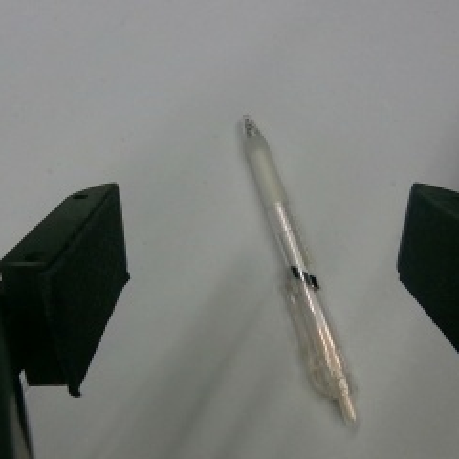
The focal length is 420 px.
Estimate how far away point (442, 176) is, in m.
0.219
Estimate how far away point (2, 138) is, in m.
0.207
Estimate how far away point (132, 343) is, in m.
0.172
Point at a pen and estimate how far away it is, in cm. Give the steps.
Position in the image: (297, 261)
Opposite edges: (255, 124), (334, 400)
Span in pixels = sqrt((334 - 255)^2 + (400 - 124)^2) = 287 px
Real span ≈ 13.9 cm
Distance from the camera = focal length * real span / span in pixels = 420 * 13.9 / 287 = 20.3 cm
